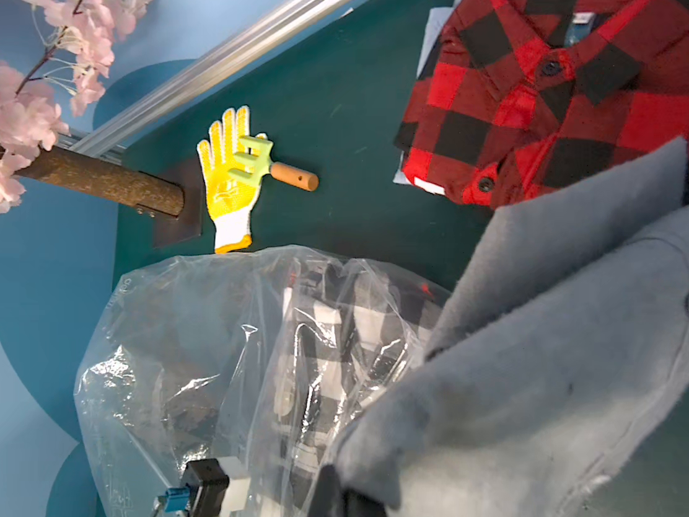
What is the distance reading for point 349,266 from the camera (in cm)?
48.0

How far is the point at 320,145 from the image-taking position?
1.937ft

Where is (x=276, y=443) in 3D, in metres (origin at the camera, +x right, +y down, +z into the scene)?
(-0.078, 0.198, 0.476)

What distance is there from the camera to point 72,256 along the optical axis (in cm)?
87.3

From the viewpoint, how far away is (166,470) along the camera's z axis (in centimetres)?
61.4

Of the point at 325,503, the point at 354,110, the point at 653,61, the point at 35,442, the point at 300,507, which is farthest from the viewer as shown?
the point at 35,442

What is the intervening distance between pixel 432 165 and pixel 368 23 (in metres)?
0.300

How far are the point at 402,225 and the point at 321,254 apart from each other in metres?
0.102

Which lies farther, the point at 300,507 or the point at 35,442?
the point at 35,442

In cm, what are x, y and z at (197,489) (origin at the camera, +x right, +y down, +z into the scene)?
(-11.3, 16.5, 31.6)

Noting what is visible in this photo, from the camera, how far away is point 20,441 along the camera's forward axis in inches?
29.64

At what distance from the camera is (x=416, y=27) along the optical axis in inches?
20.63

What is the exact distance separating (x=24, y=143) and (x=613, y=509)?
713mm

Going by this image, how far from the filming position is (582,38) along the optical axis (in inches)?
12.94

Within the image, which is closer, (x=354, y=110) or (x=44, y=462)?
(x=354, y=110)

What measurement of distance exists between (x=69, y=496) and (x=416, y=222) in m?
0.847

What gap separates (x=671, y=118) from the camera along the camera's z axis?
27.9 centimetres

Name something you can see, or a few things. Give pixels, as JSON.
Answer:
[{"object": "grey shirt", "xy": [610, 344]}]
